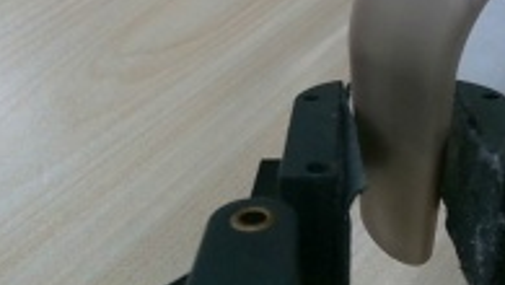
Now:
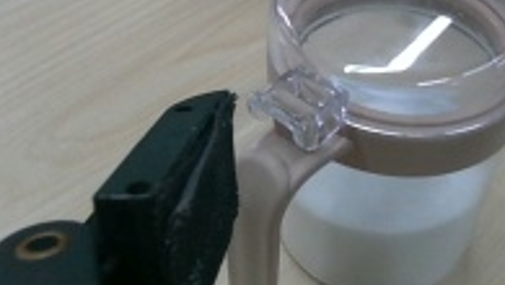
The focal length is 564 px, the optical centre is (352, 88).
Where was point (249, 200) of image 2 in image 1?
[405, 34]
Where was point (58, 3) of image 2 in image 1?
out of view
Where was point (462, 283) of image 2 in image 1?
out of view
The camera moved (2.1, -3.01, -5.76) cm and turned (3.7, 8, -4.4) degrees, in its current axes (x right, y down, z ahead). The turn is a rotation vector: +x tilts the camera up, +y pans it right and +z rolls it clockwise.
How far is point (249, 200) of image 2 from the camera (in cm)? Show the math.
Same point in image 1: (405, 34)
Lens distortion: small
With the camera's turn undone = (405, 34) rotated by (-3.7, -8, 4.4) degrees = (329, 72)
Disparity in y = 72 - 200 = -128 px
Pixels from centre = 72 - 88 = -16 px
Depth = (focal length * move down - pixels from centre * move ahead) / disparity = (564 * (-3.01) - (-16) * (-5.76)) / (-128) = (-1697.64 - 92.16) / (-128) = -1789.8 / (-128) = 14.0 cm
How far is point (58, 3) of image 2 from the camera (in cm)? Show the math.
Same point in image 1: out of view, so can't triangulate
Depth: about 32.2 cm
